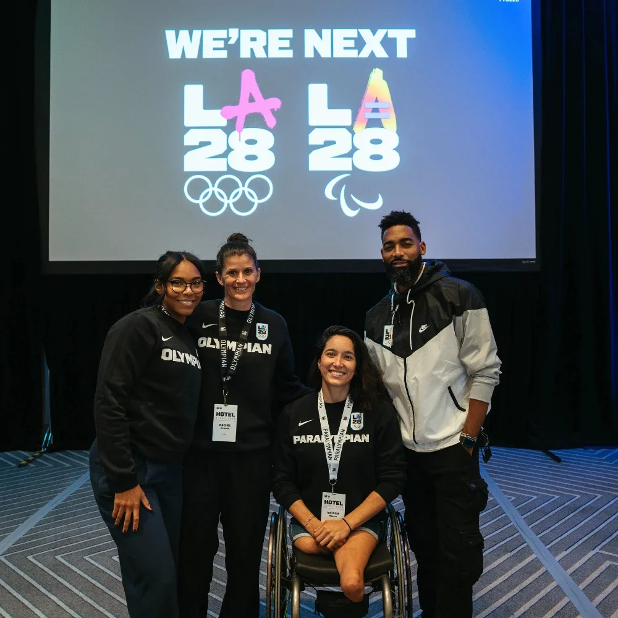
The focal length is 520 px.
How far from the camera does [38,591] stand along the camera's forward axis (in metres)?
2.38

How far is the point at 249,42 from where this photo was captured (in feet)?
13.2

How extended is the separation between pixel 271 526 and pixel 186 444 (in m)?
0.40

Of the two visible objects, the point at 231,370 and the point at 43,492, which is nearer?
the point at 231,370

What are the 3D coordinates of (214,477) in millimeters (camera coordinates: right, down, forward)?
(-344, 615, 1904)

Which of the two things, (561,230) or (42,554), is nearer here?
(42,554)

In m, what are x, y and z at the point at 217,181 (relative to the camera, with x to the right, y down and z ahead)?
(-0.70, -0.98, 4.00)

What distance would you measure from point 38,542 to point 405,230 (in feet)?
8.57

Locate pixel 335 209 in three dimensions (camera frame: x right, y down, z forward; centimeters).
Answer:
(21, -76, 402)

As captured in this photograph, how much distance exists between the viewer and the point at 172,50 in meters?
4.01

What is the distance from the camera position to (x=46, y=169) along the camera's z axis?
408 centimetres

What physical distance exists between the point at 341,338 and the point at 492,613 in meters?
1.33

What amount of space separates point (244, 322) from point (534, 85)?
339cm

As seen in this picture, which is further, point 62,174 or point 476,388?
point 62,174

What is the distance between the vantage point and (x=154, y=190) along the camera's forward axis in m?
4.04

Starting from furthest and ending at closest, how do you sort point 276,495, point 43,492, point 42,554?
point 43,492 > point 42,554 > point 276,495

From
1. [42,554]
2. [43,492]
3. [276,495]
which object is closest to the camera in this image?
[276,495]

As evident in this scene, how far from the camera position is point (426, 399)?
1.96 metres

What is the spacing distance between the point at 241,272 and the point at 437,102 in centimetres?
280

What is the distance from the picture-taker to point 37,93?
4.08 m

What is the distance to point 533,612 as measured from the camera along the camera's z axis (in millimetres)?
2176

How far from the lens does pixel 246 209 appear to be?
4.02 meters

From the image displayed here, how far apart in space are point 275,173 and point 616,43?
328cm
